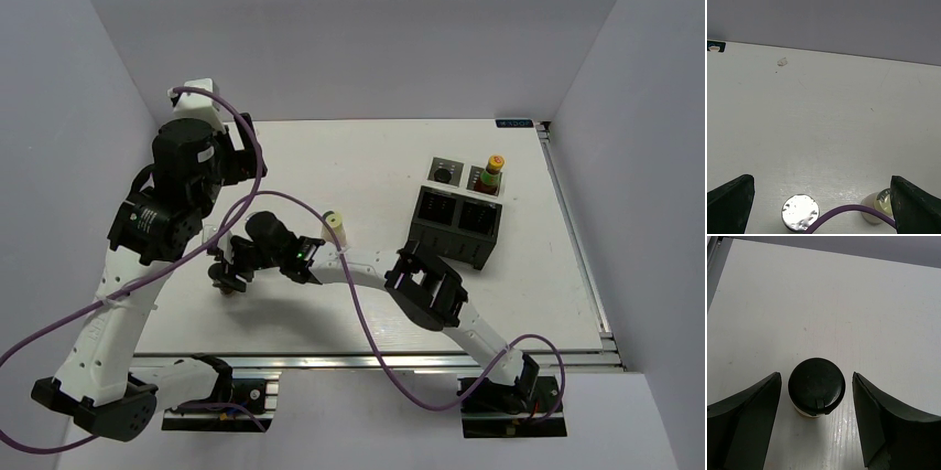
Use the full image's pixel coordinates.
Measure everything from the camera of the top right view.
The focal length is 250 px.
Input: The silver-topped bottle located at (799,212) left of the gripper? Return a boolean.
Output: True
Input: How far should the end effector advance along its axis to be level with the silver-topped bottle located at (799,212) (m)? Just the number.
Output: 0.086
